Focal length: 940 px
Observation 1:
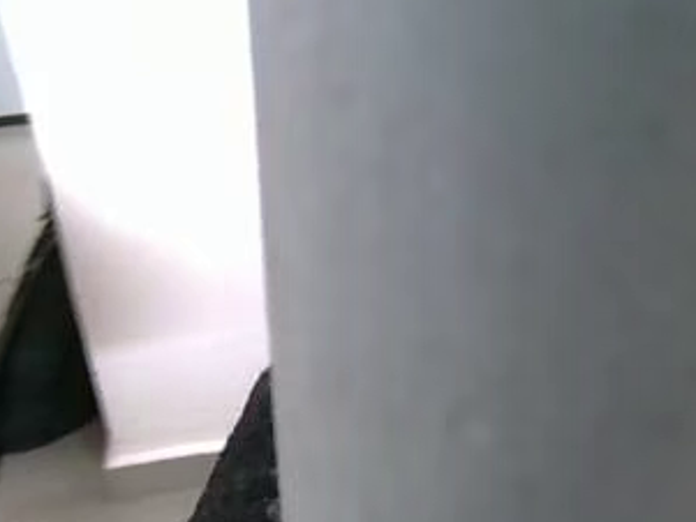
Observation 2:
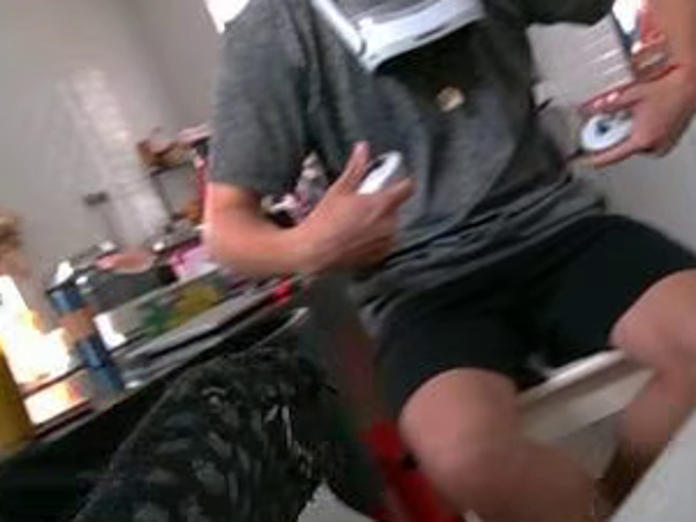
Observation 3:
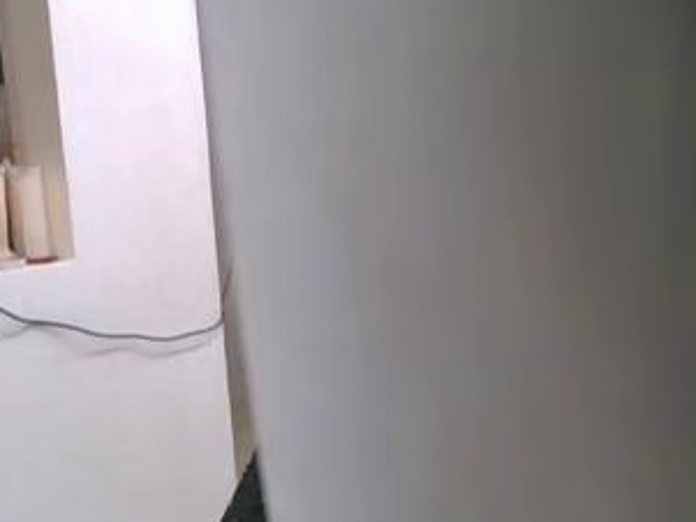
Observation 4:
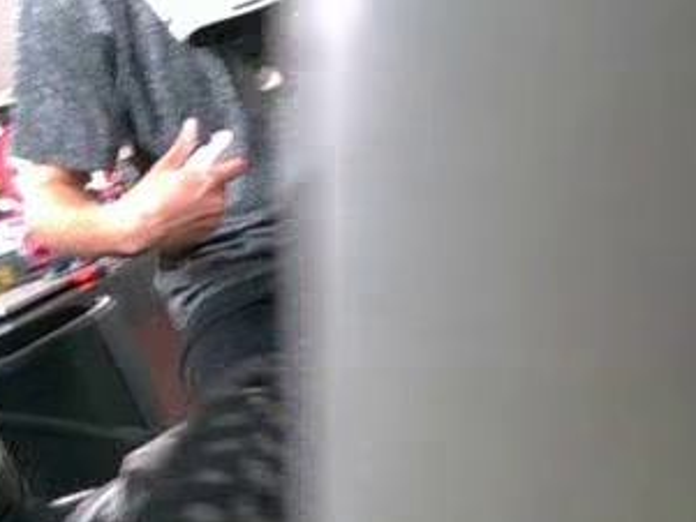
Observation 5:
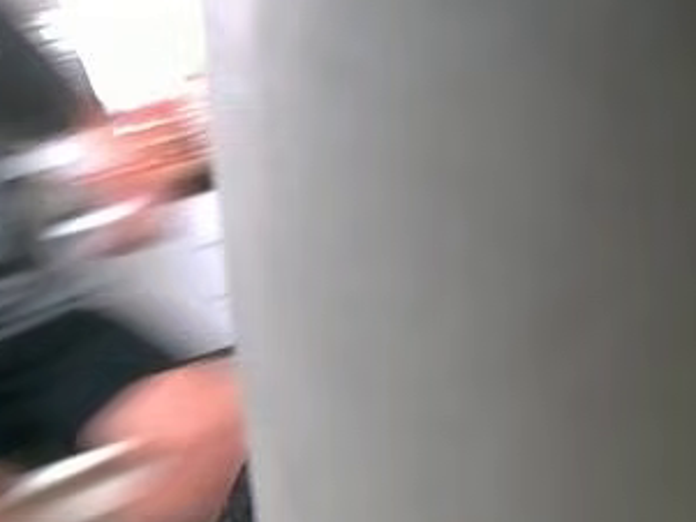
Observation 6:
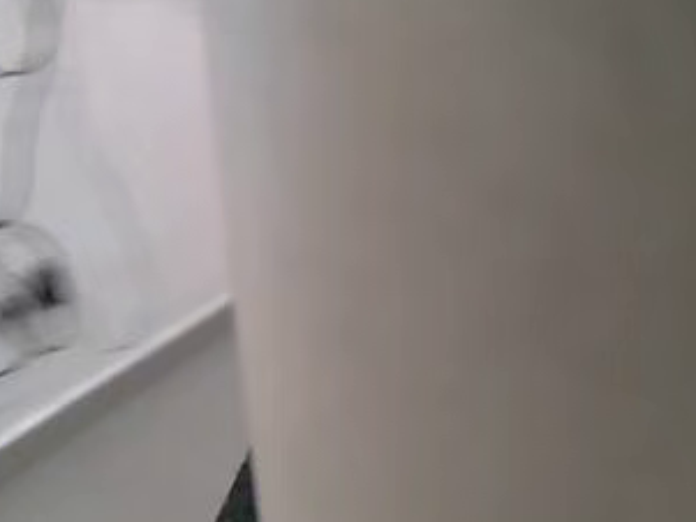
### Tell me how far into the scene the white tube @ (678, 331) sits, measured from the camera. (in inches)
Around 1.9 in.

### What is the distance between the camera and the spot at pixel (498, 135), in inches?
Around 1.9 in.

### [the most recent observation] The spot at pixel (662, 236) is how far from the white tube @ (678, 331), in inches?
Around 0.2 in.

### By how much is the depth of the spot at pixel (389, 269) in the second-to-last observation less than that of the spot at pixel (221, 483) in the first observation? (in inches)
1.1 in.

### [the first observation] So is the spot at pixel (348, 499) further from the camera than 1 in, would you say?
Yes.

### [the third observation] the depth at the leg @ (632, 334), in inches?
Around 2.0 in.

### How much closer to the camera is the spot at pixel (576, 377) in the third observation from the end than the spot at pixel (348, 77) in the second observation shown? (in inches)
39.7 in.

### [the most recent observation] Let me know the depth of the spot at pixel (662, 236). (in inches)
Around 1.8 in.

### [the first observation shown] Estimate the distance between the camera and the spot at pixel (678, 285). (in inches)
Around 1.7 in.

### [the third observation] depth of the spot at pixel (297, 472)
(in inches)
Around 2.4 in.

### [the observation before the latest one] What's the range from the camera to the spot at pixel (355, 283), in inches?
Around 2.2 in.

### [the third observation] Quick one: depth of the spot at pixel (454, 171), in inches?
Around 2.1 in.

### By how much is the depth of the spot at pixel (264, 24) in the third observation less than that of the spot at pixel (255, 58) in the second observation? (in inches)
39.9 in.

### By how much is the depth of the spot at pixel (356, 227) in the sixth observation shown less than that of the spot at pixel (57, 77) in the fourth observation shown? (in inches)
40.2 in.

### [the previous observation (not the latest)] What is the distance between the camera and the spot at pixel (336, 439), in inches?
Around 2.4 in.

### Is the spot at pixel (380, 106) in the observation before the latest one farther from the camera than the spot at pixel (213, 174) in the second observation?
No.

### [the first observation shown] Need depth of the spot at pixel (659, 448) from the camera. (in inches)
Around 1.8 in.

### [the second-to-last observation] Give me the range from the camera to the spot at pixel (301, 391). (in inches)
Around 2.5 in.

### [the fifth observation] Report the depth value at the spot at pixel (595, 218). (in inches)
Around 1.9 in.

